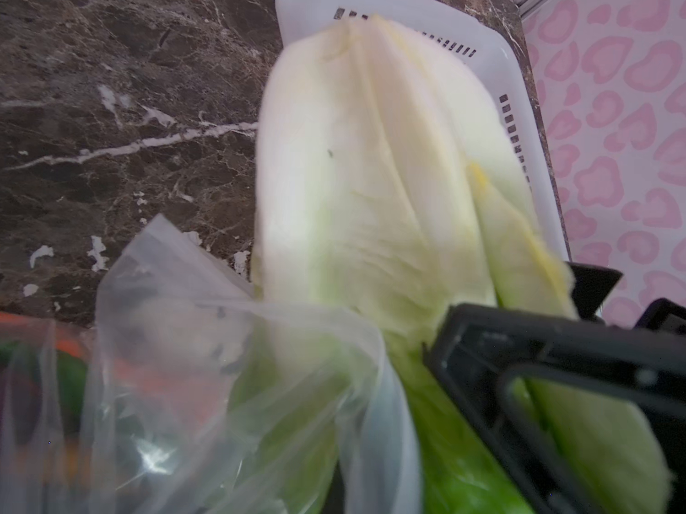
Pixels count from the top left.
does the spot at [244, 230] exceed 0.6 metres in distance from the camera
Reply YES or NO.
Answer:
NO
